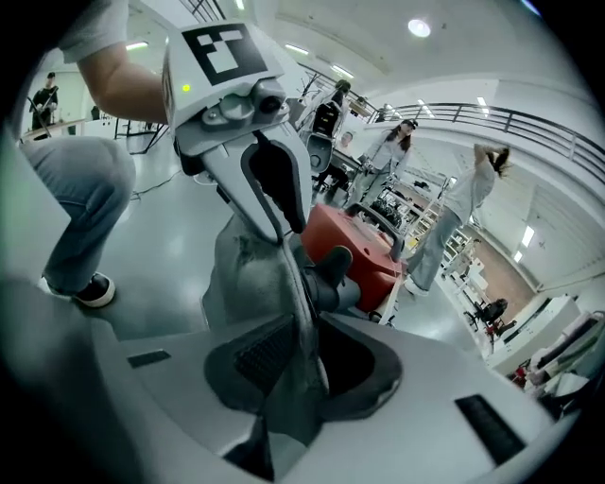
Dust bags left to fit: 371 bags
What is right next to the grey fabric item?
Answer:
A red machine with a dark stubby fitting is right next to the grey fabric item.
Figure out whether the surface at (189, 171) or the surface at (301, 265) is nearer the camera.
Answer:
The surface at (189, 171).
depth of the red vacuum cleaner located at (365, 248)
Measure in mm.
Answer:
Approximately 180 millimeters.
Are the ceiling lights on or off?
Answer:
They are on.
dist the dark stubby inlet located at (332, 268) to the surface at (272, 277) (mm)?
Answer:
Approximately 66 millimeters.
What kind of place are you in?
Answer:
You are in a large, bright indoor workshop or lab with a railing along an upper level.
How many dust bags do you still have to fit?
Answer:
371 bags
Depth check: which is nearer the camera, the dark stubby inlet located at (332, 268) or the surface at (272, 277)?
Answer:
The surface at (272, 277).
